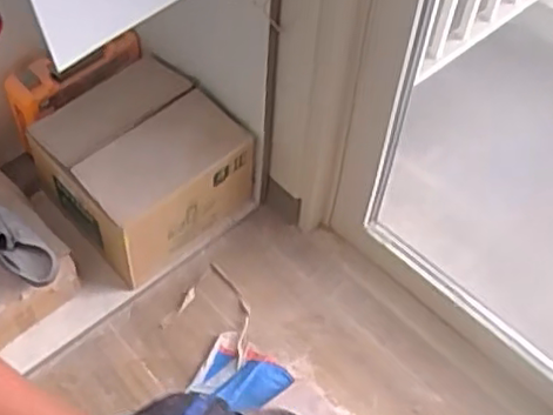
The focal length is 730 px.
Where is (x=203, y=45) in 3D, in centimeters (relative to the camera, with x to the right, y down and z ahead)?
(-14.9, -32.5, 144.5)

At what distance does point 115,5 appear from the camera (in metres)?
0.983

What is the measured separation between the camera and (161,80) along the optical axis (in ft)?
5.010

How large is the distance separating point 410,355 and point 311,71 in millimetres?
587

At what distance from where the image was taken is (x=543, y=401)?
146.1 centimetres

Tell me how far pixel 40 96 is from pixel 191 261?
0.491m

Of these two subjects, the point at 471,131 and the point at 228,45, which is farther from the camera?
the point at 471,131

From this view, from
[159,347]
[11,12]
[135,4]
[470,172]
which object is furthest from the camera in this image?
[470,172]

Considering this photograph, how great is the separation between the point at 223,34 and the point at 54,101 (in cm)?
43.9

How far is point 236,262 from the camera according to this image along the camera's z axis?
1.608 m

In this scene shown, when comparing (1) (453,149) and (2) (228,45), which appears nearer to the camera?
(2) (228,45)

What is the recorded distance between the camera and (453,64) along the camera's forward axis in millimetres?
1834

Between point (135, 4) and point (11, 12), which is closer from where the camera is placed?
point (135, 4)

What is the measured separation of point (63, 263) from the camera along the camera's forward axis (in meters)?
1.423

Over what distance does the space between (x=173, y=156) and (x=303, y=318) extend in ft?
1.401

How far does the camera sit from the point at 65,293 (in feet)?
4.682

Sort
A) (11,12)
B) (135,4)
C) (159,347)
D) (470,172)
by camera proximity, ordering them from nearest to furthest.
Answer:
(135,4) → (11,12) → (159,347) → (470,172)

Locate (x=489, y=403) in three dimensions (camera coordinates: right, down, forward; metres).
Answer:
(0.378, 0.359, 1.467)

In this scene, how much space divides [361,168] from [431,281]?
27.0 cm

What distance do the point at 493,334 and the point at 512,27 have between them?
77.5 centimetres

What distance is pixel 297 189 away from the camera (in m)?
1.627

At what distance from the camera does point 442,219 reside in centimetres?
181.1

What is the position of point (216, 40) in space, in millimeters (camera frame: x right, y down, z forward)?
(-120, -326, 1412)
